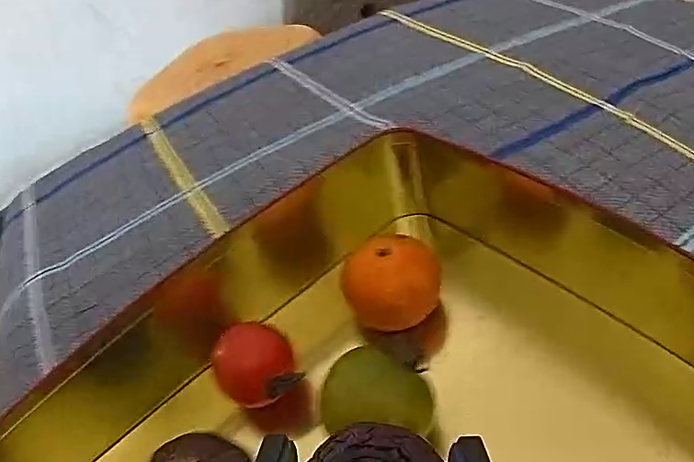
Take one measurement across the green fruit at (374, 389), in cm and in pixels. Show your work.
Physical size ≈ 3.3 cm
Opposite edges: (322, 389), (431, 390)
Size in pixels = √((431 − 322)² + (390 − 389)²) = 109 px
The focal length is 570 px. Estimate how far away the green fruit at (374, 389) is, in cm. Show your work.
Depth = focal length × physical size ÷ size in pixels = 570 × 3.3 ÷ 109 = 17.3 cm
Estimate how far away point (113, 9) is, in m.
1.240
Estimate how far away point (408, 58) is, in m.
0.374
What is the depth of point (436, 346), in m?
0.210
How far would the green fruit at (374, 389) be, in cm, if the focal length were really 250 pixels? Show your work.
Depth = focal length × physical size ÷ size in pixels = 250 × 3.3 ÷ 109 = 7.6 cm
